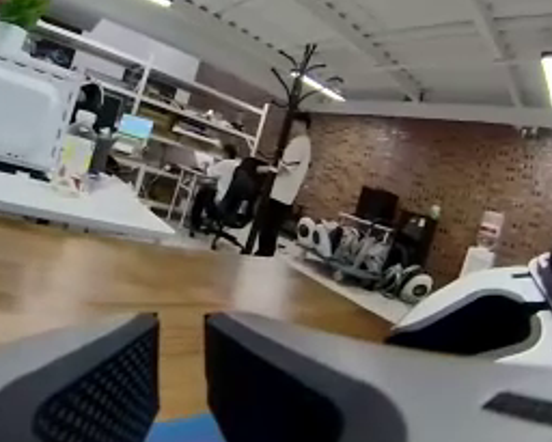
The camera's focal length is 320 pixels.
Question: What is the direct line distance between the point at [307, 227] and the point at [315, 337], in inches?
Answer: Roughly 160.9in in a straight line.

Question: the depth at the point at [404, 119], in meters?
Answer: The depth is 4.693m.

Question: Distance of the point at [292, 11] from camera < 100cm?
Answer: No.

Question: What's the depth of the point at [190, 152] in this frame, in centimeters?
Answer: That's 377.1cm.

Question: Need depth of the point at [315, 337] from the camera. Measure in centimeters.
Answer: I'd estimate 9.7cm.

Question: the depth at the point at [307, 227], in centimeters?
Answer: It's about 416.6cm away.

